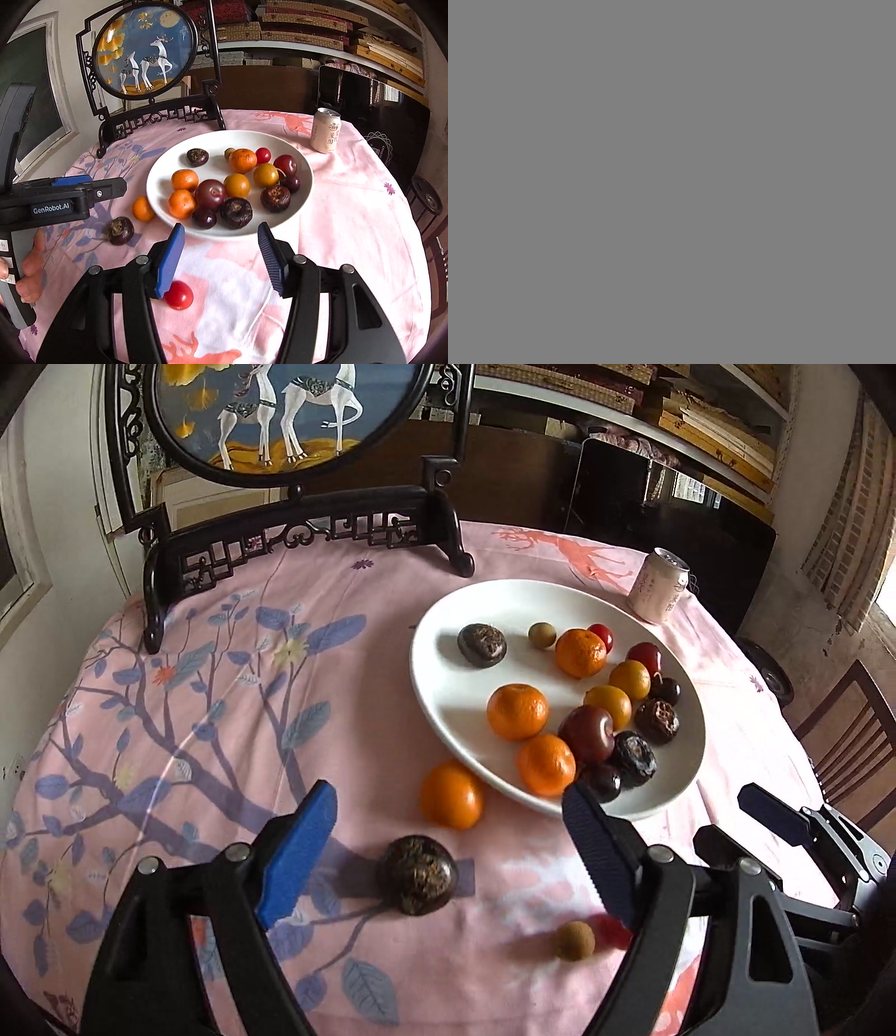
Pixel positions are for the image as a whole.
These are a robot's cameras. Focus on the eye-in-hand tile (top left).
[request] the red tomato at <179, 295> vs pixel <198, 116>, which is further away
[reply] Pixel <198, 116>.
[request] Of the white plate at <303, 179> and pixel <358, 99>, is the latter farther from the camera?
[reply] Yes.
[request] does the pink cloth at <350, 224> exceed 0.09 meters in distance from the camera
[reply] Yes.
